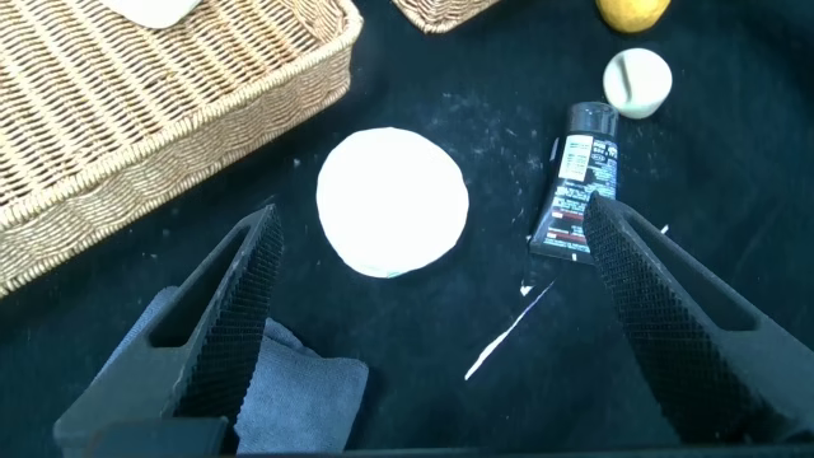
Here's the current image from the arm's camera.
Does the white roll at (391,188) exceed the width that fits between gripper fingers opened to 6 inches?
Answer: No.
Where the white roll at (391,188) is the reference, is the black tube at (583,154) right or left of it in the photo?
Answer: Right.
Direction in the image for moving the cloth at (307,388) to the white roll at (391,188)? Answer up or down.
Answer: Up.
The cloth at (307,388) stays where it is. Does the black tube at (583,154) need to be moved left or right to reach it?
Answer: Left.
Down or up in the picture: which way must the black tube at (583,154) go to end up at the cloth at (307,388)?
Answer: Down.
Depth check: is the cloth at (307,388) closer to or farther from the camera than the black tube at (583,154) is? Answer closer or farther.
Answer: Closer.
